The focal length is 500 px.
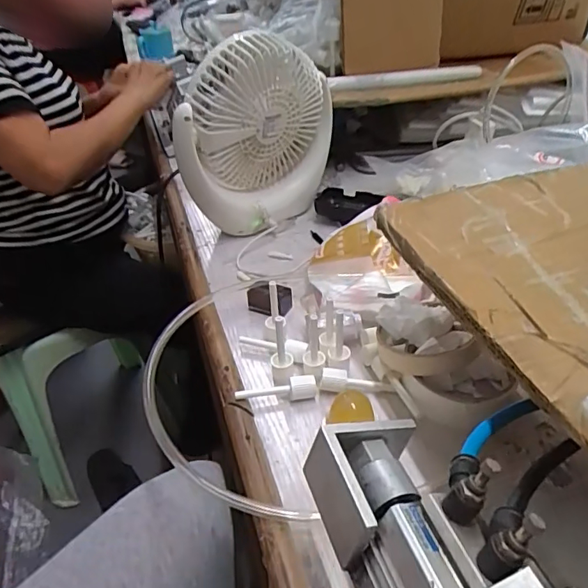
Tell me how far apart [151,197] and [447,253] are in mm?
813

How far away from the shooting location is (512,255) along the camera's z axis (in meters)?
0.32

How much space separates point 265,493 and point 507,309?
195mm

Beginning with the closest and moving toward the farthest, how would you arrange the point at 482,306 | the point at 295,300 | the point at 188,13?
1. the point at 482,306
2. the point at 295,300
3. the point at 188,13

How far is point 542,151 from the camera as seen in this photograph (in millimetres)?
570

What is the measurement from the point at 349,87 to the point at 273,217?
8.26 inches

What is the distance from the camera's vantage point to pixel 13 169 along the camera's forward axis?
0.68 m

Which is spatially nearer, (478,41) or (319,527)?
(319,527)

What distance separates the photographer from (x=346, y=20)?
653 millimetres

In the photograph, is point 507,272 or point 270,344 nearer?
point 507,272

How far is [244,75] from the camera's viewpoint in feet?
1.72

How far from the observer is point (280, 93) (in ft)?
1.83

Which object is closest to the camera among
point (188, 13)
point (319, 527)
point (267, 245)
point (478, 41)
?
point (319, 527)

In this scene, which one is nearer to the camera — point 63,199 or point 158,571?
point 158,571

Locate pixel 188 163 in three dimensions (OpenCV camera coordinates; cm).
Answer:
(-11.9, -14.7, 56.8)

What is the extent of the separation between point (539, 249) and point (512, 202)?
0.195 ft

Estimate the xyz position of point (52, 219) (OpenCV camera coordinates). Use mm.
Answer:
(-399, -123, 831)

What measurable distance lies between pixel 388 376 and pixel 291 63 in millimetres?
369

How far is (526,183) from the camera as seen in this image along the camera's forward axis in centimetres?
38.7

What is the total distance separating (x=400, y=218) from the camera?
363 mm

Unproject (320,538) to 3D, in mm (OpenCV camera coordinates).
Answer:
(17, 154, 317)

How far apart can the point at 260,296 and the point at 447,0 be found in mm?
507

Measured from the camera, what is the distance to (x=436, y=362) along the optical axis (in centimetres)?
37.5
